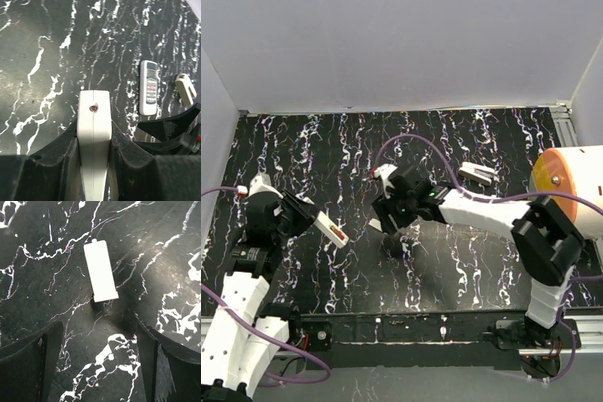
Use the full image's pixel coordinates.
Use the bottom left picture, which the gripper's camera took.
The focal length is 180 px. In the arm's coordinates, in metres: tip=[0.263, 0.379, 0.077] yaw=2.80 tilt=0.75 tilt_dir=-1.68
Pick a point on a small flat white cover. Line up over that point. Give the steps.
Small flat white cover: at (99, 270)
Going straight down, the gripper lands at: (110, 311)
Offset right in the picture ≈ -0.011 m
Offset up in the picture ≈ 0.045 m
Picture right, in the arm's axes = (cos(yaw), sin(yaw)) = (cos(2.80), sin(2.80)) = (-0.942, 0.335)
Picture up, in the arm's axes = (-sin(yaw), cos(yaw)) = (-0.335, -0.942)
Move = offset right × picture right + offset up × picture up = -0.011 × (-0.942, 0.335) + 0.045 × (-0.335, -0.942) = (-0.005, -0.046) m
Target = tip + move = (0.263, 0.379) + (-0.005, -0.046) = (0.258, 0.333) m
Length of the move = √((-0.005)² + (-0.046)²) = 0.046 m
Lined up to begin with (within 0.02 m)? 0.046 ≥ 0.02, so no
